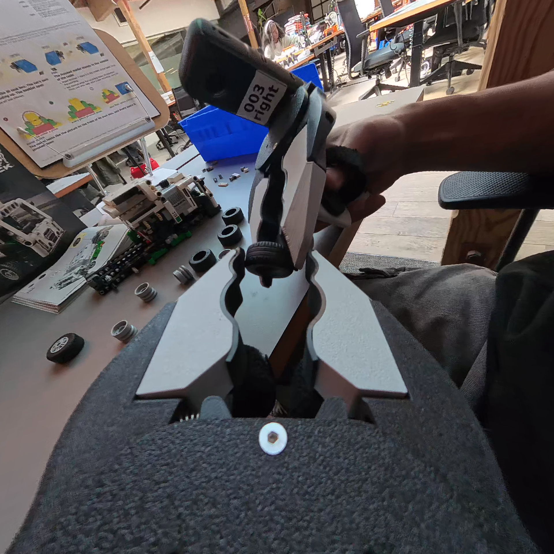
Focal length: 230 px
please estimate depth for point (x=528, y=64)
Tell me briefly. It's about 0.495m away.
From where this photo was taken, how far away is the instruction booklet at (x=71, y=269)? Tell me briefly. Maybe 0.397m.
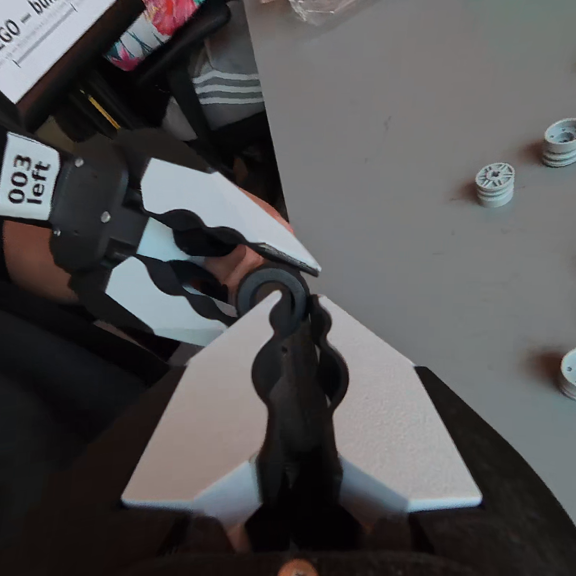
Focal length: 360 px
please estimate depth for point (x=439, y=123)
Tell me briefly. It's about 0.252m away.
From where this photo was taken, how far away is point (x=423, y=171)? Tell me briefly. Maybe 0.236m.
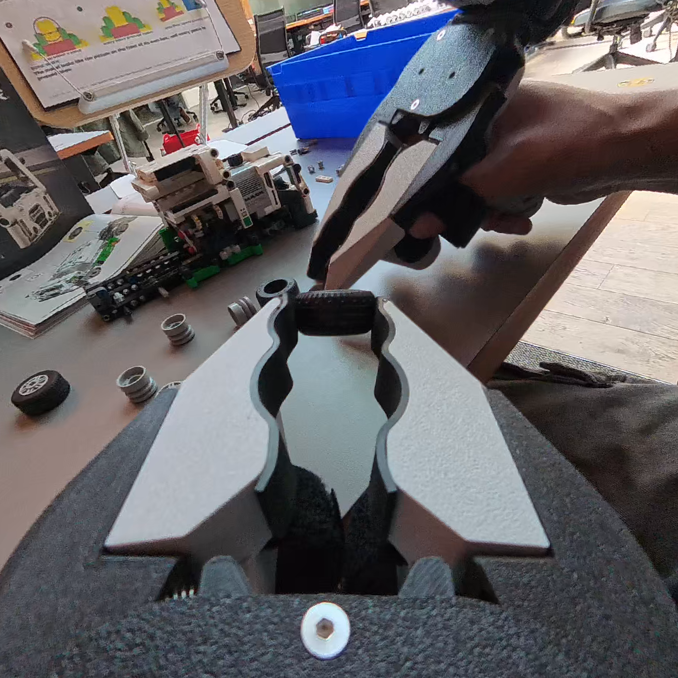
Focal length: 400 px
please estimate depth for point (x=542, y=69)
Tell me briefly. It's about 1.703m away.
From where this photo was taken, how far away is the black rubber tyre at (x=335, y=312)? Tell me briefly. Maybe 0.133m.
